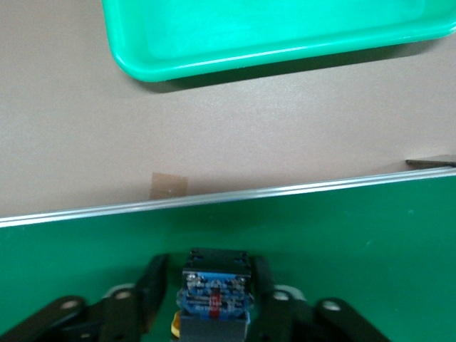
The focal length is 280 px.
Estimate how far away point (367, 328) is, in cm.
9.4
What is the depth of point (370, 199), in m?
0.15
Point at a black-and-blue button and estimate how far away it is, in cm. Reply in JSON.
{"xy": [213, 288], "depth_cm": 13.2}
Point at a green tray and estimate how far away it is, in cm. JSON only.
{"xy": [271, 28], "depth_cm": 20.9}
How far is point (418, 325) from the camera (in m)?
0.16
